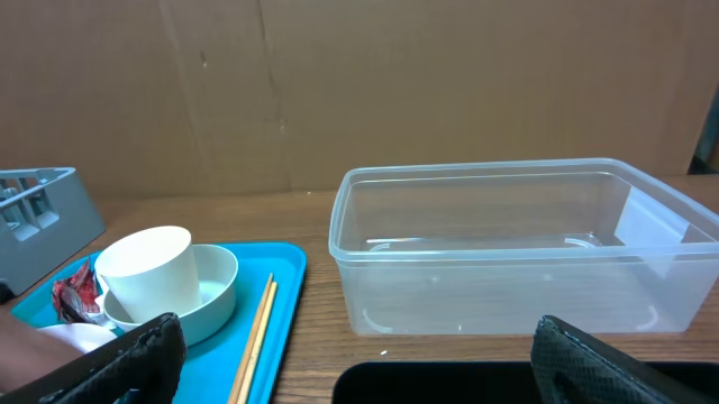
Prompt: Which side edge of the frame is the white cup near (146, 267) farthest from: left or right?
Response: Right

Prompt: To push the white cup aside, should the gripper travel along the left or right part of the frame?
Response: Left

